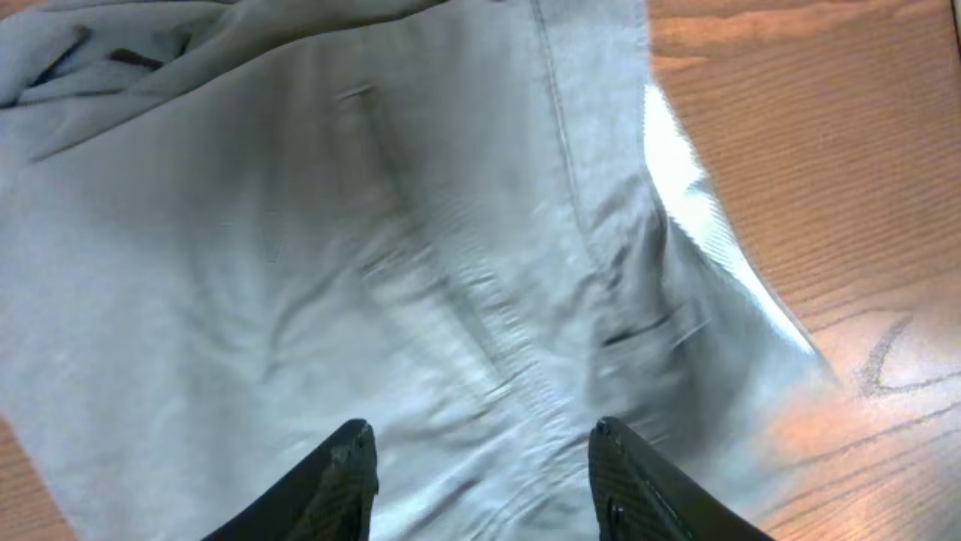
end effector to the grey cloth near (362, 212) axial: 13.8 cm
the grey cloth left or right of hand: left
